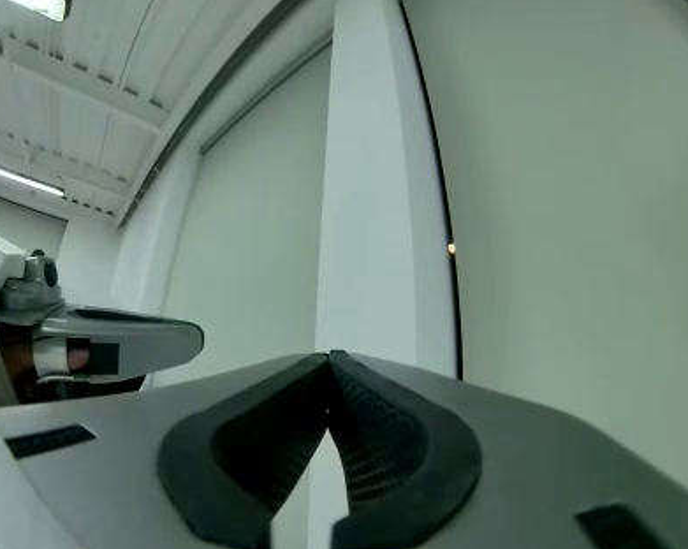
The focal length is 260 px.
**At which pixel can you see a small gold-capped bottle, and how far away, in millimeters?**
I can't spot any small gold-capped bottle.

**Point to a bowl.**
I don't see a bowl.

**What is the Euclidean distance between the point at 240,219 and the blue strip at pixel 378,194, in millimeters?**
The camera can't see the blue strip from here.

**Find the depth of the white upright strip at pixel 365,176. I need it in millimeters.**
Around 484 mm.

